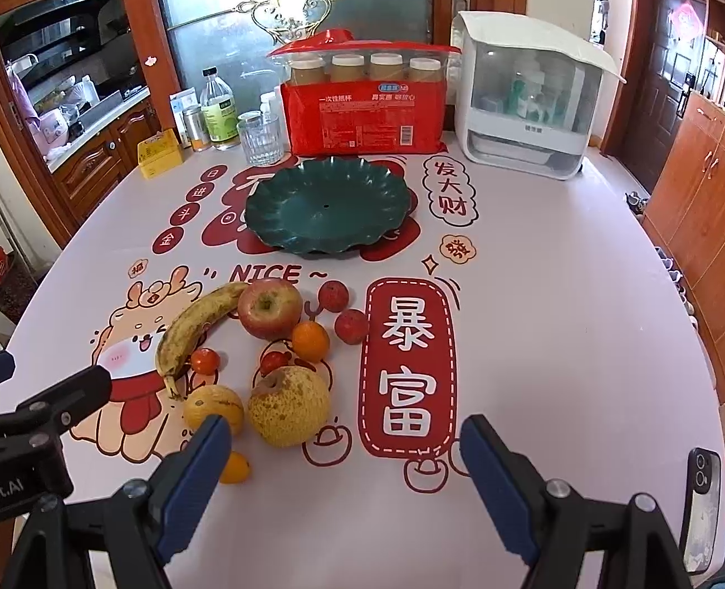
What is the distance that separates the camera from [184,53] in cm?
56.9

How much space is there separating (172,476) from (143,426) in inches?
11.04

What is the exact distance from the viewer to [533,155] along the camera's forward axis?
53.8 cm

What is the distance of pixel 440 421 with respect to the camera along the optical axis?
11.19 inches

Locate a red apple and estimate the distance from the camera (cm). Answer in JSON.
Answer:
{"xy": [268, 307], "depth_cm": 31.4}

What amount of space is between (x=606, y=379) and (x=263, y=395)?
35.7 centimetres

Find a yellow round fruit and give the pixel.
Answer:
[212, 406]

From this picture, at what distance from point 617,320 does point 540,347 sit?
0.143 metres

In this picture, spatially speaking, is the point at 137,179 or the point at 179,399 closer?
the point at 179,399

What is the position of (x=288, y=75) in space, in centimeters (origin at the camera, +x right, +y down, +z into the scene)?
(-11.8, -37.4, 48.0)

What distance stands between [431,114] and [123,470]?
67.1 cm

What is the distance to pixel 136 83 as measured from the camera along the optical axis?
1.414m

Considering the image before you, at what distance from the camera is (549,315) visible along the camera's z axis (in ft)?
1.170

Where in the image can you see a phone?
[700, 510]

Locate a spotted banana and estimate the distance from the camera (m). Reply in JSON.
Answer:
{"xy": [197, 327], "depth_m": 0.327}

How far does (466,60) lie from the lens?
17.66 inches

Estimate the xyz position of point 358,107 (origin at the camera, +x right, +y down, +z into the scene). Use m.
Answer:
(-0.004, -0.317, 0.513)

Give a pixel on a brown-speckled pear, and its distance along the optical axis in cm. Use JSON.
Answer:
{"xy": [290, 406], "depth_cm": 24.1}

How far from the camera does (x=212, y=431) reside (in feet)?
0.314

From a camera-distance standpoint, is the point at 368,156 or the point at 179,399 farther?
the point at 368,156

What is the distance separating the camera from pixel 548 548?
0.051 m

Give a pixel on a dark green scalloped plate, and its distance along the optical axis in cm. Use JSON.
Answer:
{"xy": [324, 209], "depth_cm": 47.2}

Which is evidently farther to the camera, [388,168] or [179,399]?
[388,168]
